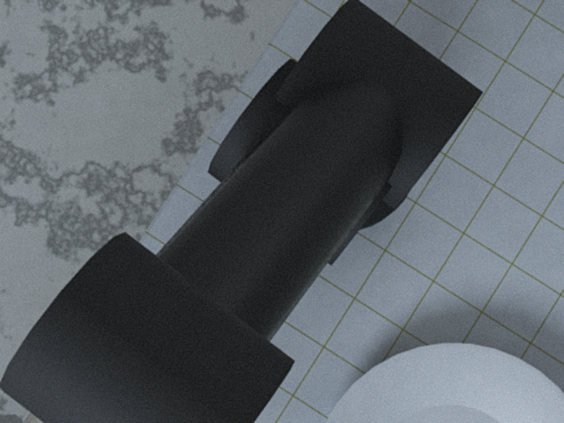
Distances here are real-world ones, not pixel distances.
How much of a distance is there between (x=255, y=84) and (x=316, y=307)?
0.123 meters

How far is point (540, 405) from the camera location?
0.585 metres

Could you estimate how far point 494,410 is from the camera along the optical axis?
594 millimetres

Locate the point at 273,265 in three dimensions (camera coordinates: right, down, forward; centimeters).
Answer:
(-0.2, 1.5, 32.5)

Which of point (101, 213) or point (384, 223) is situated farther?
point (101, 213)

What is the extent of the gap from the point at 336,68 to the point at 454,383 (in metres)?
0.250

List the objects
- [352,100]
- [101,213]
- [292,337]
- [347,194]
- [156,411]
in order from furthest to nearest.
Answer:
[101,213], [292,337], [352,100], [347,194], [156,411]

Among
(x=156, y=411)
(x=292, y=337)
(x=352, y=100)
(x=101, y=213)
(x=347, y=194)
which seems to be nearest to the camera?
(x=156, y=411)

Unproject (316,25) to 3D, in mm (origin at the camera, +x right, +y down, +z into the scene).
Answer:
(19, -99, 616)

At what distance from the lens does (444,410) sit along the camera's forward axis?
1.954 ft

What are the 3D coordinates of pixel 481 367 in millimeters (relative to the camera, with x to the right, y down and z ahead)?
(101, 79, 586)

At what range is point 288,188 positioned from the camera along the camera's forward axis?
34.4cm

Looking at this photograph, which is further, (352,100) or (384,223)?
(384,223)

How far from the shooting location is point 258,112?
0.404m

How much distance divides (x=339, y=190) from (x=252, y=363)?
0.271 feet

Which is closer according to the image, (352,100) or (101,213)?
(352,100)

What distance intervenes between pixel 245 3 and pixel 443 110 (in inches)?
36.04

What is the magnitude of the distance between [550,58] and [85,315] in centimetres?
39.7

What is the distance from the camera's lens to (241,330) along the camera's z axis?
0.985 feet

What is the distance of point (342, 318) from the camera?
0.603 metres

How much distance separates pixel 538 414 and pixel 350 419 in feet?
0.315

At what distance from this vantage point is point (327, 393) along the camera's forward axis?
0.600 meters

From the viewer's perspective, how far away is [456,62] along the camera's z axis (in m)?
0.614
